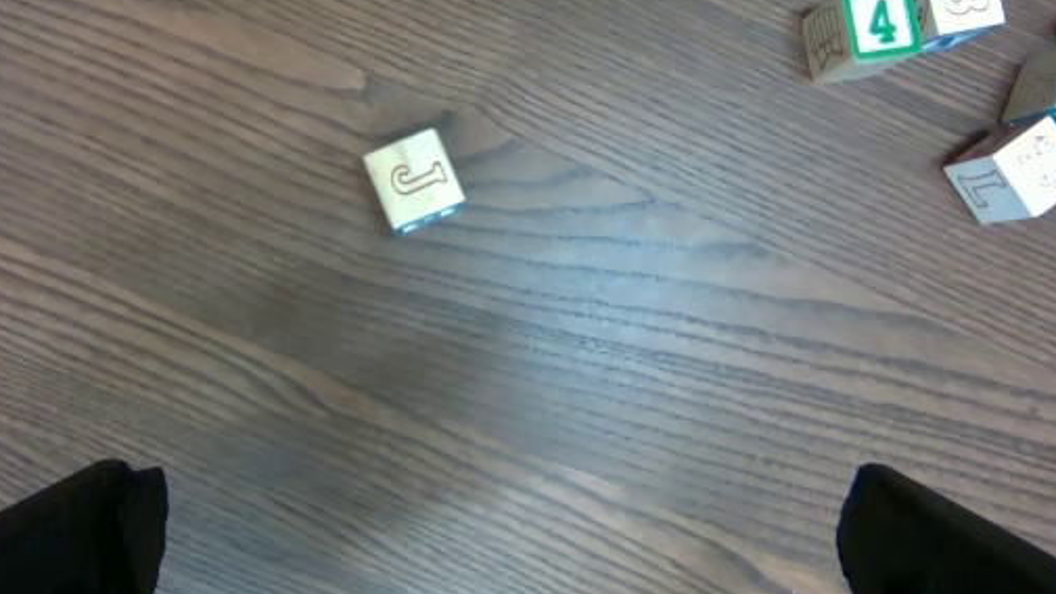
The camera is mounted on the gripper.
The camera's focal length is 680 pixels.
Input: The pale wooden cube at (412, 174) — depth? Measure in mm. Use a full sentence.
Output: The pale wooden cube at (412, 174) is at a depth of 256 mm.
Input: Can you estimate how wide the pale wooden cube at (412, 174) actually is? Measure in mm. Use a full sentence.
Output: A grasp on the pale wooden cube at (412, 174) requires a jaw opening of about 29 mm.
